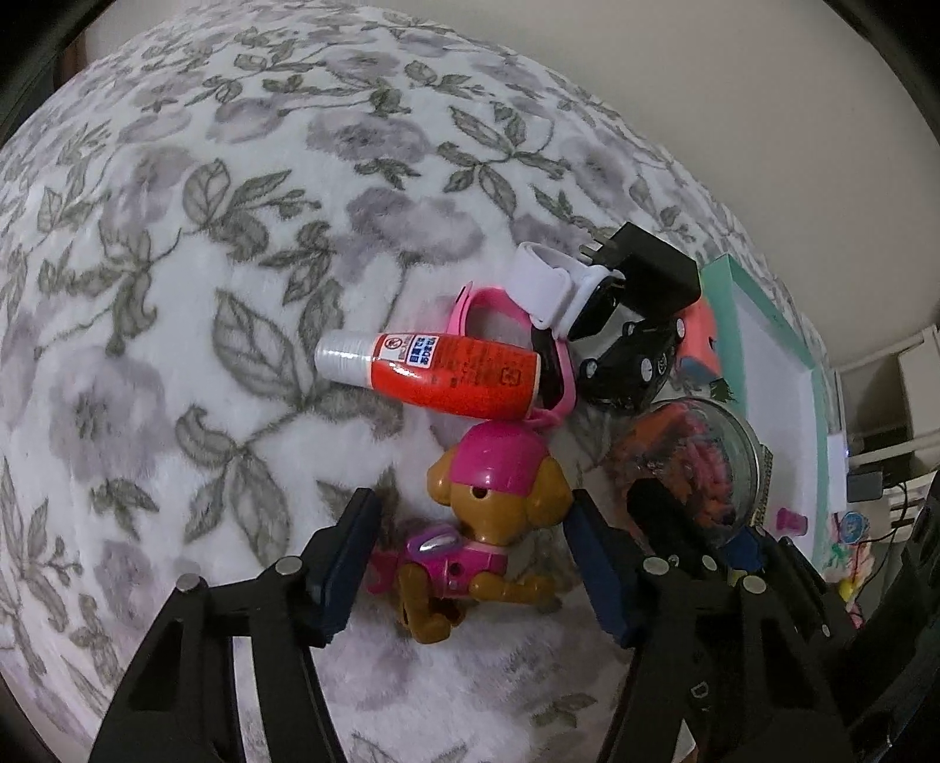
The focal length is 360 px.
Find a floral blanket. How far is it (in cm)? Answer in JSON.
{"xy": [259, 178], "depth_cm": 13.3}
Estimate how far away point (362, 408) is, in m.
0.13
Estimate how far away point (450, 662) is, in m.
0.12
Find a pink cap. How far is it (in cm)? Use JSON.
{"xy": [500, 456], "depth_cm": 11.0}
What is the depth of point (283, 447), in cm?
11.6
